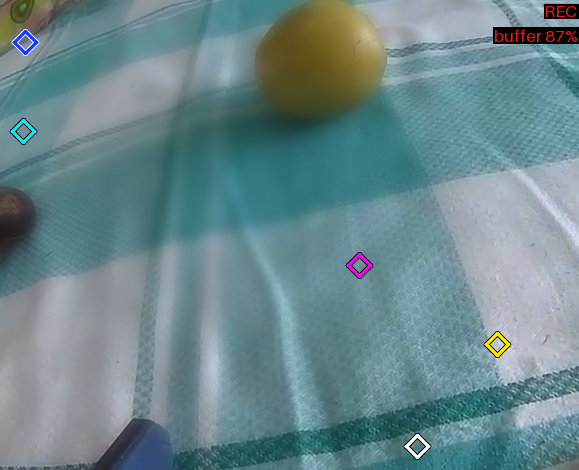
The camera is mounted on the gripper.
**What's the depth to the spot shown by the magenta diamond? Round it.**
6 inches

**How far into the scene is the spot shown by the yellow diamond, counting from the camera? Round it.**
5 inches

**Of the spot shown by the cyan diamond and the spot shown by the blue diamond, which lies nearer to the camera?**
the spot shown by the cyan diamond

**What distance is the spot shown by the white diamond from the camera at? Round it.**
4 inches

